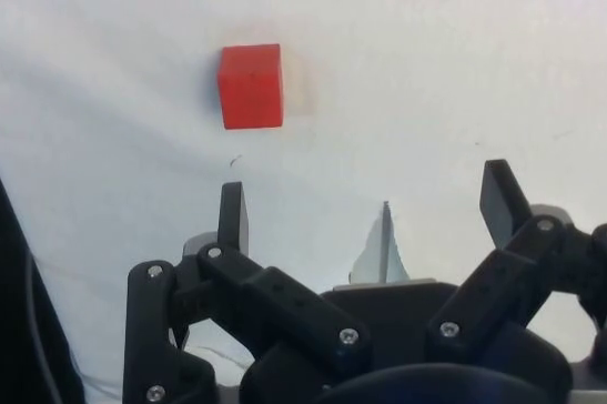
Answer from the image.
Looking at the picture, what's the actual width of the red cube?

0.049 m.

At what distance from the camera does the red cube appear?

0.534 m.

